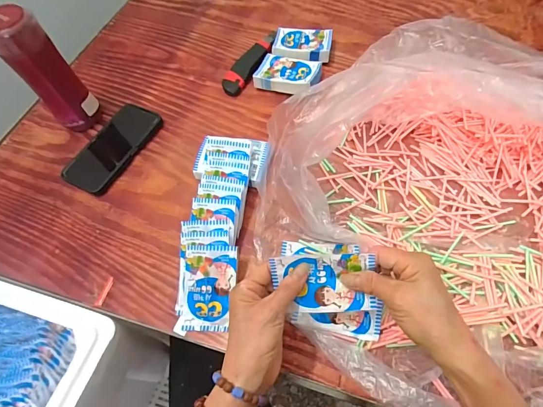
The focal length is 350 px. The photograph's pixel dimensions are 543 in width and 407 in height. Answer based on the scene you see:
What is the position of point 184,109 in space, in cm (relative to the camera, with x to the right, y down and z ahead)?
(-15.0, -16.3, 62.7)

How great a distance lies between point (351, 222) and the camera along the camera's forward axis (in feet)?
1.57

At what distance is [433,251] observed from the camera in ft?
1.46

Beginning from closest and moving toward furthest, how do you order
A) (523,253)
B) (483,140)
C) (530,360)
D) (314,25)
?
(530,360), (523,253), (483,140), (314,25)

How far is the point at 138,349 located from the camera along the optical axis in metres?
0.52

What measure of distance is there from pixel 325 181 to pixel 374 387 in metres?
0.28

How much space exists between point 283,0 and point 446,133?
475 millimetres

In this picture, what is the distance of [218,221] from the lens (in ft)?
1.56

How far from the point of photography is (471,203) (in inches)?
18.44

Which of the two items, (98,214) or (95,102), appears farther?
(95,102)

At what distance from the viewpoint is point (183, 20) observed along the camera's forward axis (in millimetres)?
762

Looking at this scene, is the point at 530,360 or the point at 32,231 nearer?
the point at 530,360

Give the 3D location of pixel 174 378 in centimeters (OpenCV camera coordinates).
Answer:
(-15.7, 28.6, 59.0)

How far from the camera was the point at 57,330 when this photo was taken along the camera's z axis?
1.979 feet

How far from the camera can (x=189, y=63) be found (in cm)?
68.8

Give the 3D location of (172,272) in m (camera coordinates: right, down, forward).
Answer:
(-0.132, 0.092, 0.486)

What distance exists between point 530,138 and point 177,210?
52.2cm

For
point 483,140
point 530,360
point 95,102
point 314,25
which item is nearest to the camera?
point 530,360

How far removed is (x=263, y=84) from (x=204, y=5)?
310 mm

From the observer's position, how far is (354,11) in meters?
0.71

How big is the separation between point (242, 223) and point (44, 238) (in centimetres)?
28.8

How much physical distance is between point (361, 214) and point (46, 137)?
538 mm

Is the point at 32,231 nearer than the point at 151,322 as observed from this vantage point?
No
